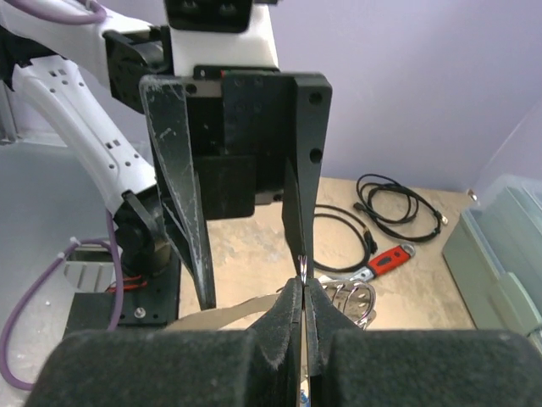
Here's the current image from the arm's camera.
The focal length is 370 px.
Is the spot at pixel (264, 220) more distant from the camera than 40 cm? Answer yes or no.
Yes
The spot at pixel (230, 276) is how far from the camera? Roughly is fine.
59 cm
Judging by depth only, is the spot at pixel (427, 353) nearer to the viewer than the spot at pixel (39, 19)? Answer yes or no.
Yes
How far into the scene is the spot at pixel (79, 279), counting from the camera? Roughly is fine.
53 cm
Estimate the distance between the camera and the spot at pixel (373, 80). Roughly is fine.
71 cm
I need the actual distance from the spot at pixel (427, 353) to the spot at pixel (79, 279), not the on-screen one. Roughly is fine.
57 cm
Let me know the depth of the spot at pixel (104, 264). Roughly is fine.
55 cm
